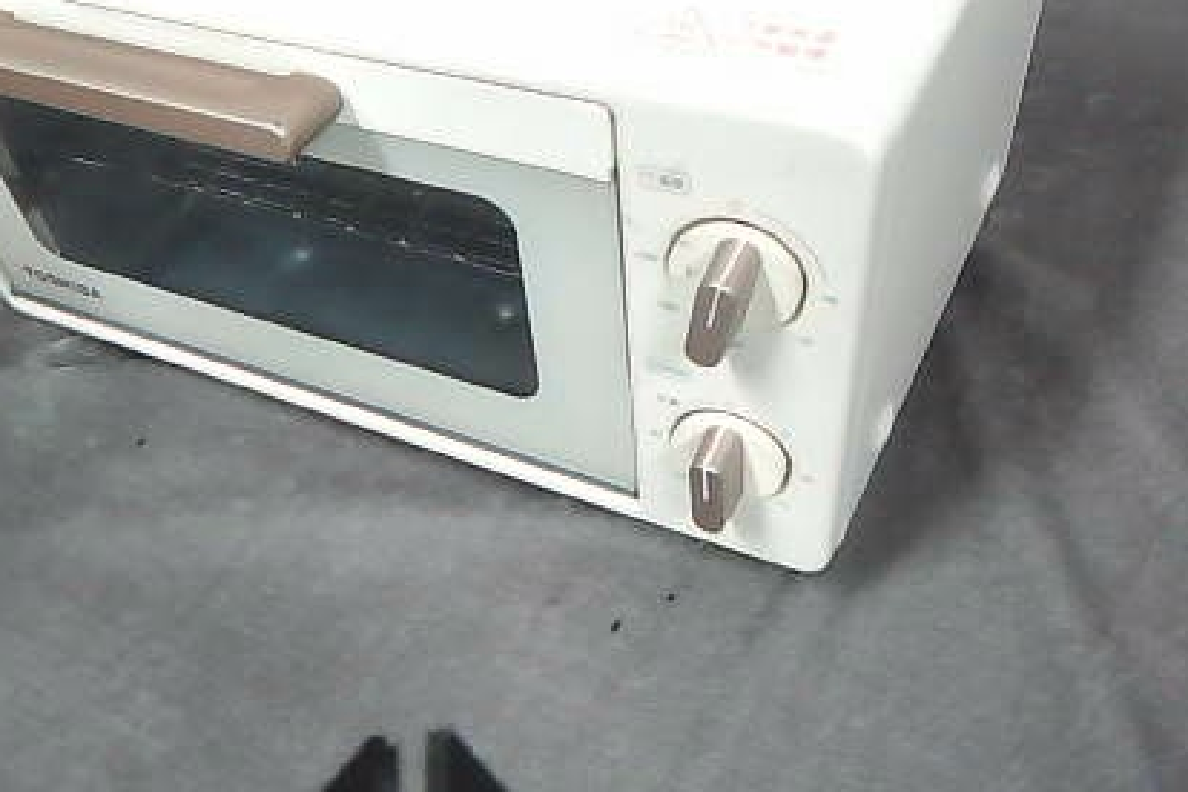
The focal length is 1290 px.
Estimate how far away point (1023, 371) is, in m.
0.485
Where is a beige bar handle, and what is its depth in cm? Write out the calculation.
Pixel: (173, 96)
Edge pixels: (124, 124), (140, 48)
Span in pixels = √((140 - 124)² + (124 - 48)²) = 78 px
Physical span ≈ 2.4 cm
Depth = focal length × physical span / span in pixels = 1290 × 2.4 / 78 = 39.7 cm
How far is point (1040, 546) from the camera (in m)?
0.440
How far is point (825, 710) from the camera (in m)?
0.418
